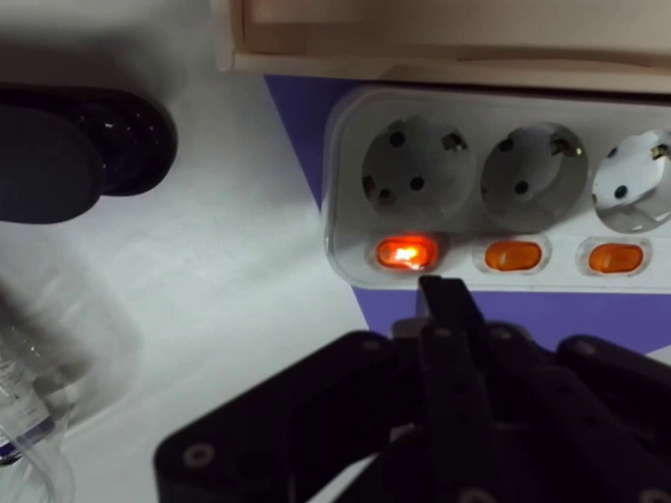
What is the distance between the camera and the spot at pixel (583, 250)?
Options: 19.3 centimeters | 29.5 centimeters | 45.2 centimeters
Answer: 19.3 centimeters
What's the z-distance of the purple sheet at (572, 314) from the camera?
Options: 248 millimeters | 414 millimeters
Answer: 248 millimeters
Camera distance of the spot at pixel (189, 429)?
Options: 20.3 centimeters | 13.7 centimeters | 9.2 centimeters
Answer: 9.2 centimeters
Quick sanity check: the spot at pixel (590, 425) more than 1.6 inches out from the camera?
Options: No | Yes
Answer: Yes
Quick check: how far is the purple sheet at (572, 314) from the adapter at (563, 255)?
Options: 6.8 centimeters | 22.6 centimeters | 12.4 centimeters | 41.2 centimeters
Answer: 6.8 centimeters
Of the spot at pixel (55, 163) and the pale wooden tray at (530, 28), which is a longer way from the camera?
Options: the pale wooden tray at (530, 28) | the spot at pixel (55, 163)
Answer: the pale wooden tray at (530, 28)
